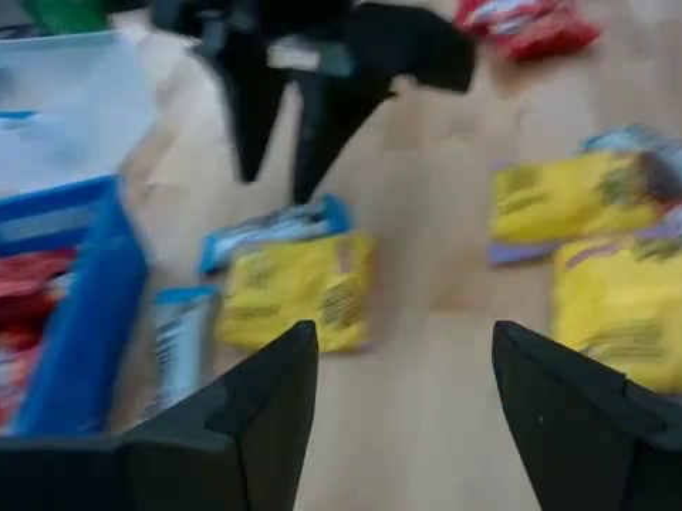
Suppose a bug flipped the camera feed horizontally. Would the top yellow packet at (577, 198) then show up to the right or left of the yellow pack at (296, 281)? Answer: Left.
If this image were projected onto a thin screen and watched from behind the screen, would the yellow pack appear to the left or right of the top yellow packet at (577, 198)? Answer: Right.
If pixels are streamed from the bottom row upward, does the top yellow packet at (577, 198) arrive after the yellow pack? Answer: Yes.
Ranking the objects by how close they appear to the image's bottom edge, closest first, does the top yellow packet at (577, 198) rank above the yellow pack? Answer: No.
